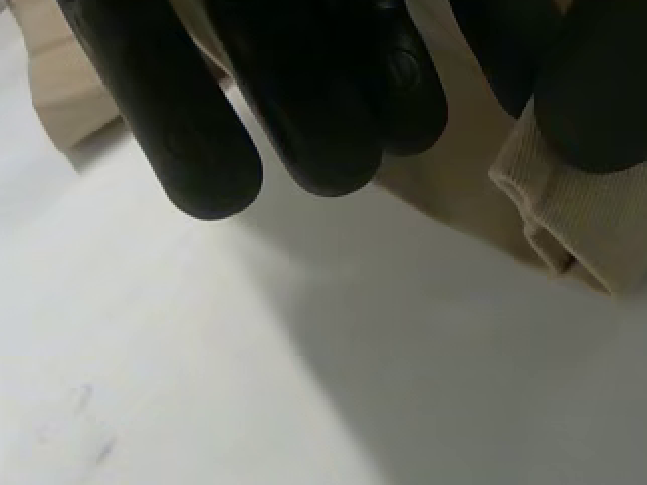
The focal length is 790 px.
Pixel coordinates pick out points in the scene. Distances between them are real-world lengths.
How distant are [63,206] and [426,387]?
19.8 centimetres

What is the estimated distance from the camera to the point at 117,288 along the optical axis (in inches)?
9.42

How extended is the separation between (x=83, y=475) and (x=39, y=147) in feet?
0.718

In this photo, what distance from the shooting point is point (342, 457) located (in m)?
0.153

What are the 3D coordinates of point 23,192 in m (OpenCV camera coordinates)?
(-0.124, -0.021, 0.345)

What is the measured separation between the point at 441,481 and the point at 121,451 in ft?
0.271

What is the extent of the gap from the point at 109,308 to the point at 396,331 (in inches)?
4.03

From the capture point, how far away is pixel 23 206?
0.333 m

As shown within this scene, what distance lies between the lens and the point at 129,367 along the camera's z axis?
209 mm

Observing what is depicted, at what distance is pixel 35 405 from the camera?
0.222m

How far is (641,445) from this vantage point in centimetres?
12.4

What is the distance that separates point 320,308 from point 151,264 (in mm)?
74

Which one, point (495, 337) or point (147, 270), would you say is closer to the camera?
point (495, 337)

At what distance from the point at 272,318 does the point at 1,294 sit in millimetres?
137

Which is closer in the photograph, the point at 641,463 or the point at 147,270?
the point at 641,463

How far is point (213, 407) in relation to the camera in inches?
7.15

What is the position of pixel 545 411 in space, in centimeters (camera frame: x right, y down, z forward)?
(3.9, 3.0, 13.6)

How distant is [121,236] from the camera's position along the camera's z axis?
0.856ft

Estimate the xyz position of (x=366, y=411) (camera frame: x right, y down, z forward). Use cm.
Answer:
(0.9, 3.3, 15.7)

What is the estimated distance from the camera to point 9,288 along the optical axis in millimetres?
285
